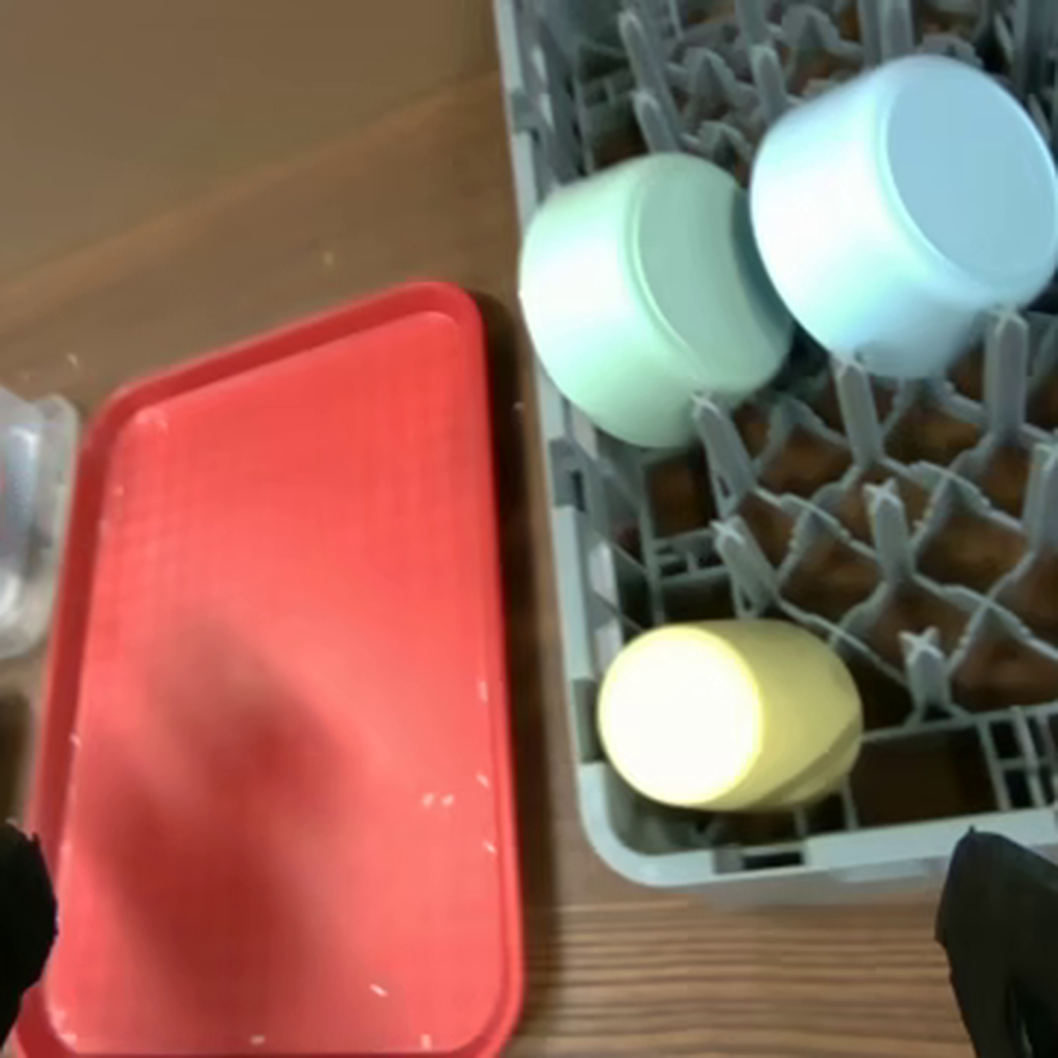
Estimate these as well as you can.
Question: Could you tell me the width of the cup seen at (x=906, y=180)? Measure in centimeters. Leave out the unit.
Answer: 11.3

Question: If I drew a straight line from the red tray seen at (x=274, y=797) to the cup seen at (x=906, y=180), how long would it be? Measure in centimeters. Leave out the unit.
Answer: 39.5

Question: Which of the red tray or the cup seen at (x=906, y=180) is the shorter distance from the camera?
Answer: cup

